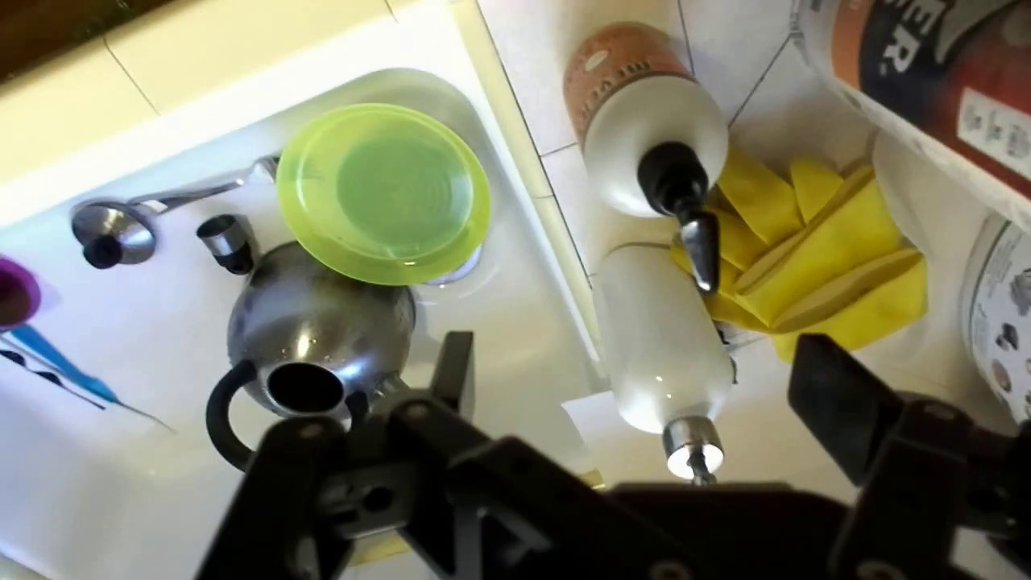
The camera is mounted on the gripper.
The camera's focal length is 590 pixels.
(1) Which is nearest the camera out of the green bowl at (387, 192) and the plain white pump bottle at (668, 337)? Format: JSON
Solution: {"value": "plain white pump bottle"}
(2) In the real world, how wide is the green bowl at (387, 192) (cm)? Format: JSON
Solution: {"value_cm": 18.3}
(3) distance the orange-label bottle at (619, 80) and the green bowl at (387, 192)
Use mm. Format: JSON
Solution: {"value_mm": 315}
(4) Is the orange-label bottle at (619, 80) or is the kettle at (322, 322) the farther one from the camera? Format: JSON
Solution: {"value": "kettle"}
